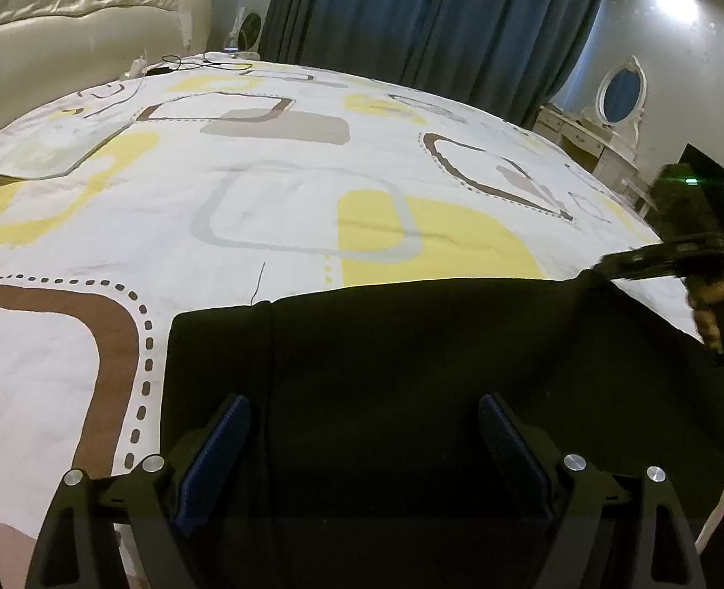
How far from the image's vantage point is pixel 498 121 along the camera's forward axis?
1.274 meters

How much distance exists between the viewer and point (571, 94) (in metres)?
2.413

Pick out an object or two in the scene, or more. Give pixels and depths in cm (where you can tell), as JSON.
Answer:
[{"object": "oval mirror", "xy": [620, 101]}, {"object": "patterned white sheet", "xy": [268, 190], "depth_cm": 24.6}, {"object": "cream tufted headboard", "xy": [73, 17]}]

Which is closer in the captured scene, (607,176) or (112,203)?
(112,203)

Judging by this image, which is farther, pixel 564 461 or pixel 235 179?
pixel 235 179

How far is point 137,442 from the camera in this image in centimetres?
9.0

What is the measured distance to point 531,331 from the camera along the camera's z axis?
0.163 m

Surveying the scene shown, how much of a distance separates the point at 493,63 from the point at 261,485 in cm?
347.9

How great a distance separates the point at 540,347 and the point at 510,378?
0.120 ft

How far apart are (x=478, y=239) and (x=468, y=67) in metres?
3.130

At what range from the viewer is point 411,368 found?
131 millimetres

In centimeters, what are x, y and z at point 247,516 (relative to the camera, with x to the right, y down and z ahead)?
(-3.7, 7.0, 8.0)

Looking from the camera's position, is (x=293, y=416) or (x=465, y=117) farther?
(x=465, y=117)

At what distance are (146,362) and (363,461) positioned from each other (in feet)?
0.327

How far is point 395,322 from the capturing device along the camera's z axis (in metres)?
0.141

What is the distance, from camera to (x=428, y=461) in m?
0.107

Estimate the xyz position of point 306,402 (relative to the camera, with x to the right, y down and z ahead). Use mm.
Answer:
(-21, 40, 115)

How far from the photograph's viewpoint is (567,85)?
2.365m
